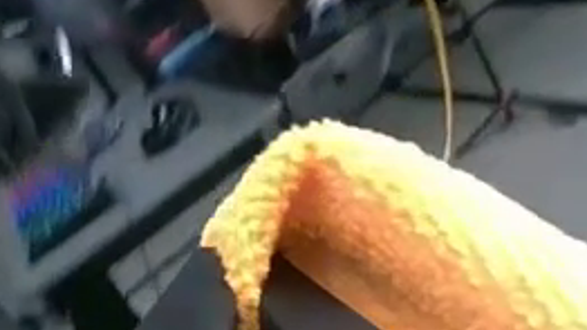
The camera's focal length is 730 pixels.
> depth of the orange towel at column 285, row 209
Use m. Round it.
0.11 metres.
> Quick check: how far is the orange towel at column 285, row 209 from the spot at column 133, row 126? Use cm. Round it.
129 centimetres.
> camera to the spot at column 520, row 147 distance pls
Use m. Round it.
2.70 metres.
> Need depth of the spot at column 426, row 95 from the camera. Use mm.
3361 millimetres.
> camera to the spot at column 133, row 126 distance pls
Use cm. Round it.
135 centimetres.
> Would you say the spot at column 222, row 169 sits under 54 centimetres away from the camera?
No.
